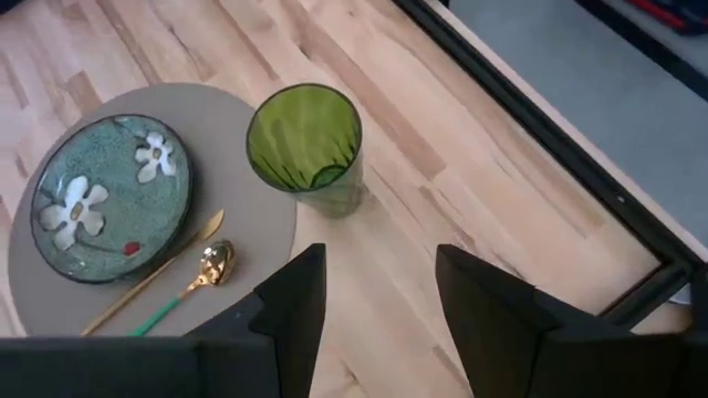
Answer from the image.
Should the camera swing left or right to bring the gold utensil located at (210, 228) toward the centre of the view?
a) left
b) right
a)

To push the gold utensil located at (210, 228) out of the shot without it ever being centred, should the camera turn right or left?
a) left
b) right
b)

